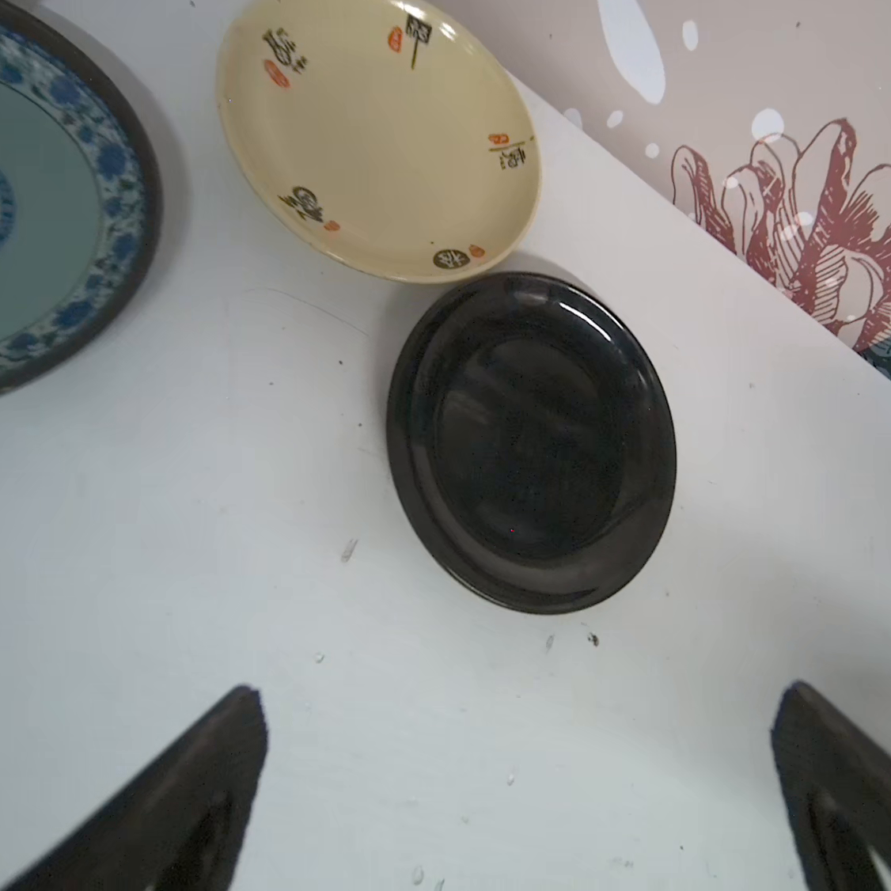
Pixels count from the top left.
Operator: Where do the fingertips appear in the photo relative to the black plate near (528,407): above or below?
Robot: below
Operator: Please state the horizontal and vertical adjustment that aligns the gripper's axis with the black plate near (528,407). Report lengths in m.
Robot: right: 0.008 m / down: 0.030 m
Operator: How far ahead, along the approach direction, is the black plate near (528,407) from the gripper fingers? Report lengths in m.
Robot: around 0.170 m
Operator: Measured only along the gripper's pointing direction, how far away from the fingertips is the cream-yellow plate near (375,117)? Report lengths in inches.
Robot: around 9.5 in
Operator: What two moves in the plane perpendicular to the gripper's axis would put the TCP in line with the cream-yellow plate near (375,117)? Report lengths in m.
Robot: left: 0.068 m / up: 0.088 m
